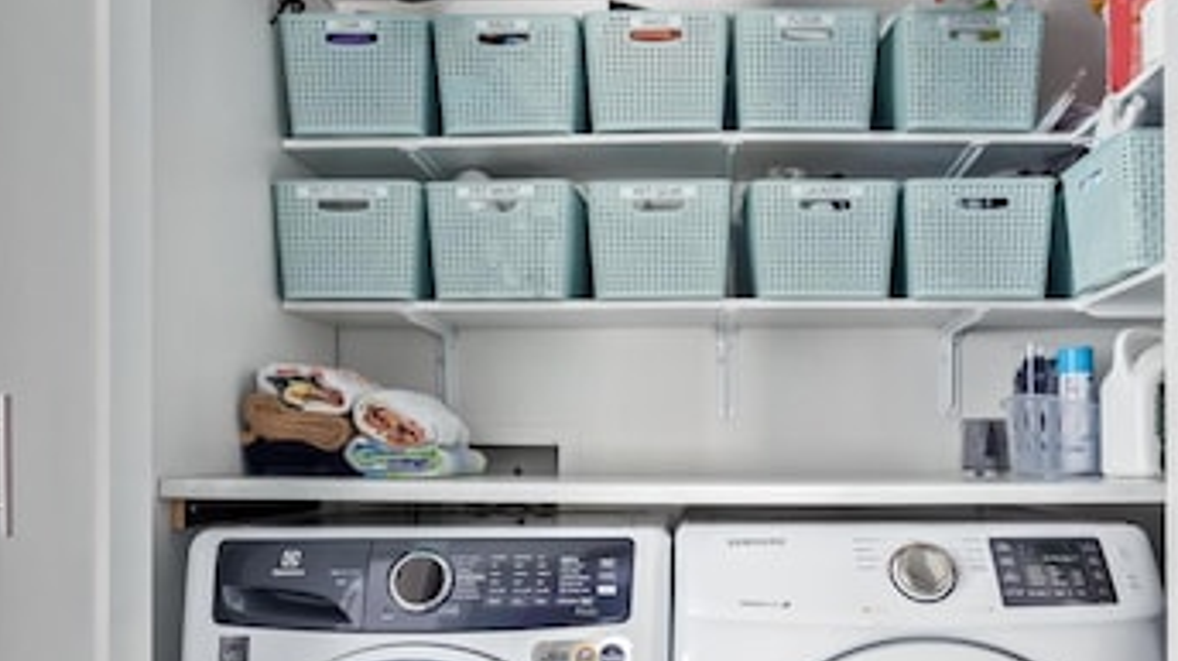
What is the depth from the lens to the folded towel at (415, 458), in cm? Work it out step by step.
Edges: (344, 457), (486, 465)
Actual span across the view ≈ 23.0 cm
Apparent span = √((486 − 344)² + (465 − 457)²) = 142 px
Focal length ≈ 1110 px
Depth = focal length × actual span ÷ apparent span = 1110 × 23.0 ÷ 142 = 179.8 cm
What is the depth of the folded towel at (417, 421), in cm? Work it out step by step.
Edges: (351, 418), (464, 422)
Actual span across the view ≈ 18.5 cm
Apparent span = √((464 − 351)² + (422 − 418)²) = 113 px
Depth = focal length × actual span ÷ apparent span = 1110 × 18.5 ÷ 113 = 181.7 cm
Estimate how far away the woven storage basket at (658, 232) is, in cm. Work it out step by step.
Edges: (587, 238), (732, 238)
Actual span across the view ≈ 26.2 cm
Apparent span = 732 − 587 = 145 px
Depth = focal length × actual span ÷ apparent span = 1110 × 26.2 ÷ 145 = 200.6 cm
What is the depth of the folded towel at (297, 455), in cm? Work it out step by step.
Edges: (241, 457), (346, 460)
Actual span across the view ≈ 17.5 cm
Apparent span = √((346 − 241)² + (460 − 457)²) = 105 px
Depth = focal length × actual span ÷ apparent span = 1110 × 17.5 ÷ 105 = 185.0 cm
